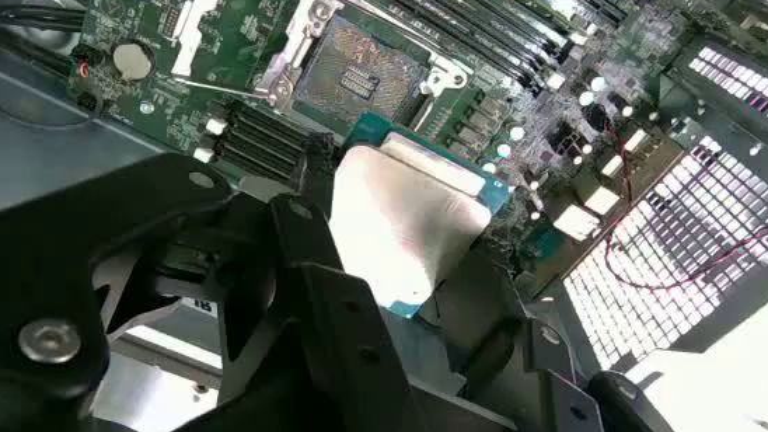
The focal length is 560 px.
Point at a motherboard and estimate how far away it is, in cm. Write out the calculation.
Position in the image: (515, 39)
Edge pixels: (73, 94), (659, 94)
Span in pixels = 659 - 73 = 586 px
Physical span ≈ 33.1 cm
Depth = focal length × physical span / span in pixels = 560 × 33.1 / 586 = 31.6 cm
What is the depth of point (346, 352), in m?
0.07
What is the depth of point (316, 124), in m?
0.32
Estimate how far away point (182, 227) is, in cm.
9.7
